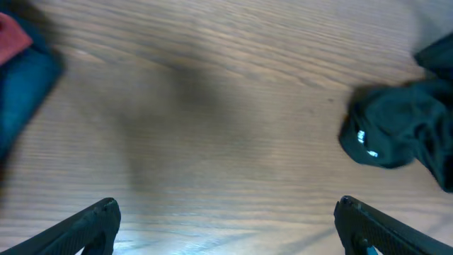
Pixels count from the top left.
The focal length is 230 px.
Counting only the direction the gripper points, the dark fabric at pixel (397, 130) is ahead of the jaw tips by 205 millimetres.
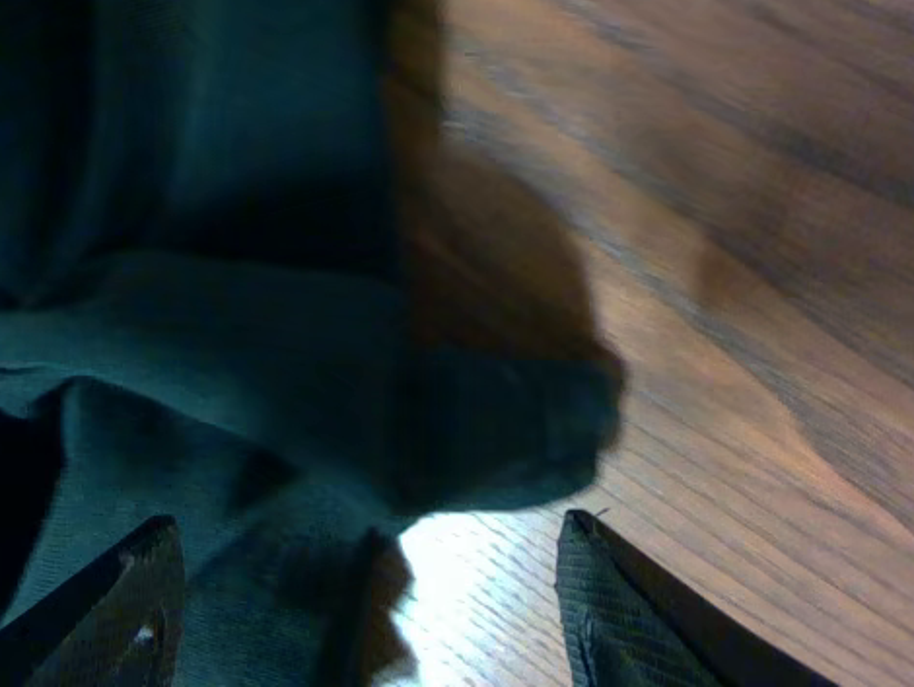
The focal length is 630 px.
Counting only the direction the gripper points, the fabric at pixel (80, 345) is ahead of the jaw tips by 27 millimetres.
